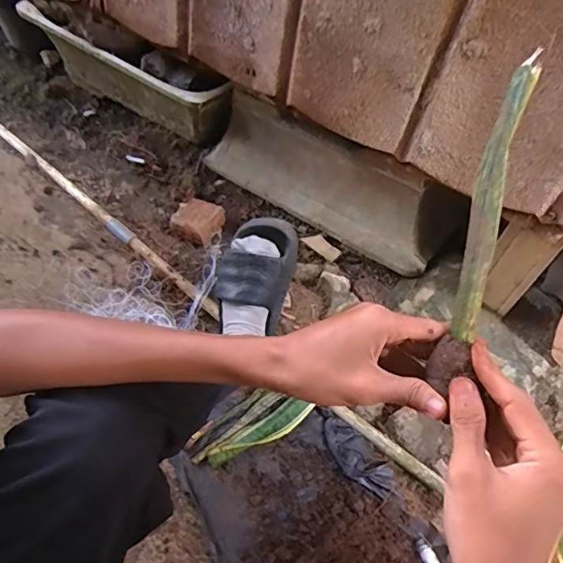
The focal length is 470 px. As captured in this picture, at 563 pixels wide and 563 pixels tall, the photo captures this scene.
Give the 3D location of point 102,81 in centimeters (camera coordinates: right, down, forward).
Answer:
(-46.1, -51.2, 124.0)

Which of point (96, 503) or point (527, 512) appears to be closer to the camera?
point (527, 512)

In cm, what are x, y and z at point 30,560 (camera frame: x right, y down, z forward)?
(-16.9, 18.8, 30.6)

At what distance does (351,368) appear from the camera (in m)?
0.306

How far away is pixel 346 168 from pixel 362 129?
8.28 inches

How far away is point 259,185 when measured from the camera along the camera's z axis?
1.050m

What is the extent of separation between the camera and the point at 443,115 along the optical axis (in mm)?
615

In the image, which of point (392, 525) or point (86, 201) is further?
point (86, 201)

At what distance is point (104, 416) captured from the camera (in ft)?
1.033

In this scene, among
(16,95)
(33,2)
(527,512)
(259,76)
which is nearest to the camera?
(527,512)

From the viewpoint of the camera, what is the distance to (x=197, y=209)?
984 mm

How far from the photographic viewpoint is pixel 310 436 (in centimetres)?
75.7

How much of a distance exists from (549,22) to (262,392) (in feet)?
2.026

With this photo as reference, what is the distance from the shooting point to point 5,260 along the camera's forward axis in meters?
0.953

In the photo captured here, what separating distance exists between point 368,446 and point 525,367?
0.937 ft

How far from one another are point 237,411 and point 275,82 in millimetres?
521

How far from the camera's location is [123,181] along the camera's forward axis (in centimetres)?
106.1

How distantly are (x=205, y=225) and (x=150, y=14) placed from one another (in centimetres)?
37.4

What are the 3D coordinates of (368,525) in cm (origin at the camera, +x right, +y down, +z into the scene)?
(12.5, 35.2, 66.8)

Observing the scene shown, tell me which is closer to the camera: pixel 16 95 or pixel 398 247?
pixel 398 247

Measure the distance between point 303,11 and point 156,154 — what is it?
59.5 centimetres

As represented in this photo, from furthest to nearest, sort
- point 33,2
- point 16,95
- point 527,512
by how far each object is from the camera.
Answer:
point 16,95 > point 33,2 > point 527,512

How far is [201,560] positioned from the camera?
0.628 meters
